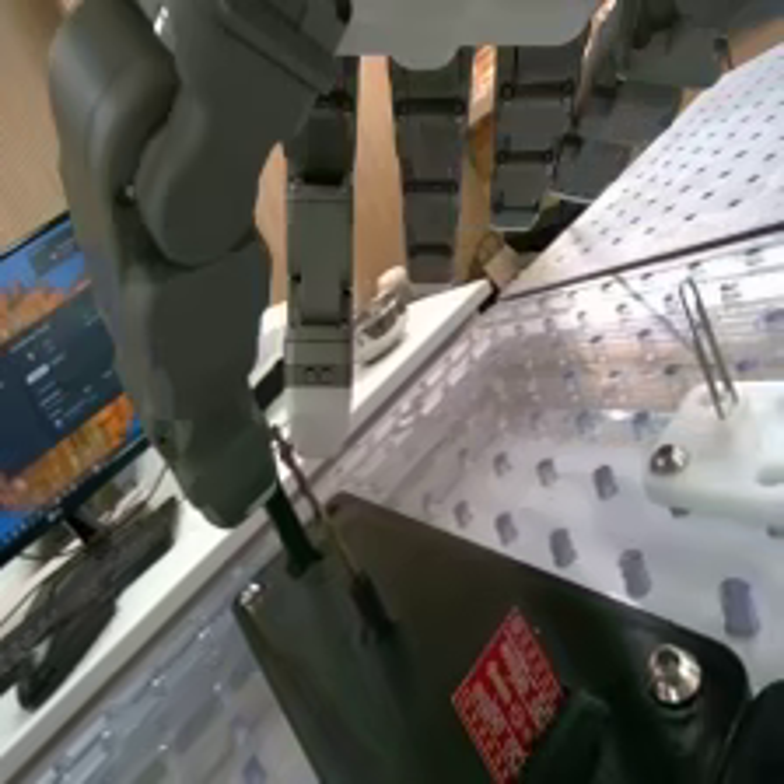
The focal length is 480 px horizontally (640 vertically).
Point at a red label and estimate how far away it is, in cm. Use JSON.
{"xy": [512, 691], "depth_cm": 9.4}
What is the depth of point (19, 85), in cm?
215.4
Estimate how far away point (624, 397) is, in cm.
18.7
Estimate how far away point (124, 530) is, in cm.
79.7
